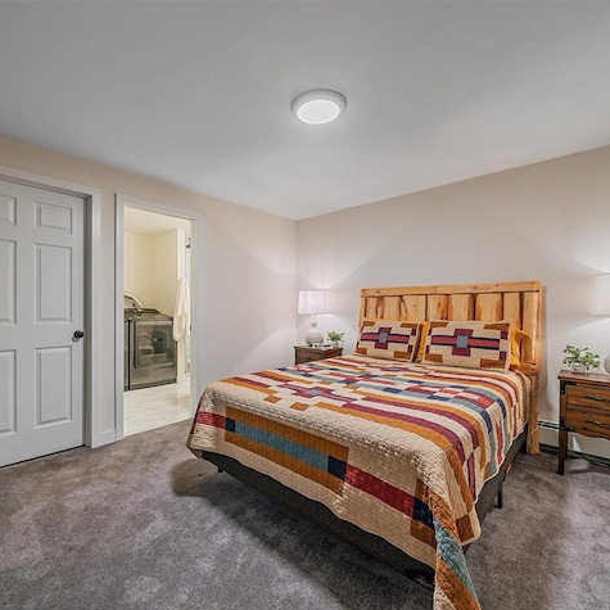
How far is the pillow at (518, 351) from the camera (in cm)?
277.0
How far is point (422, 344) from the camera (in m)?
3.15
